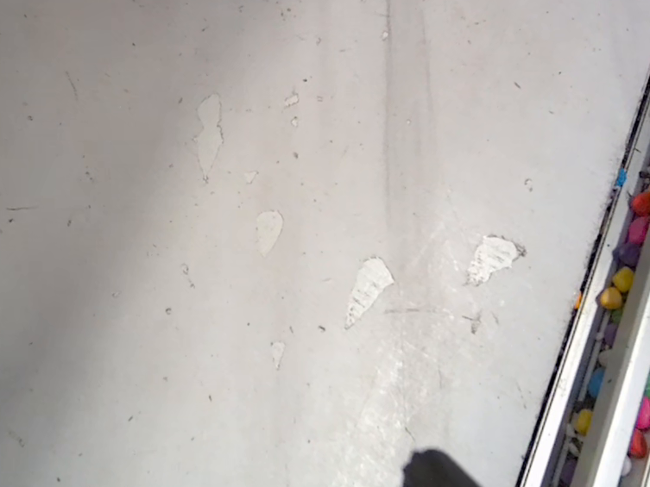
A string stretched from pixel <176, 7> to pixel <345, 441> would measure 18.9 cm.
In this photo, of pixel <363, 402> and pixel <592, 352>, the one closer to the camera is pixel <363, 402>.
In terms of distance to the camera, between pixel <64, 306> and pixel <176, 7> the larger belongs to pixel <176, 7>.
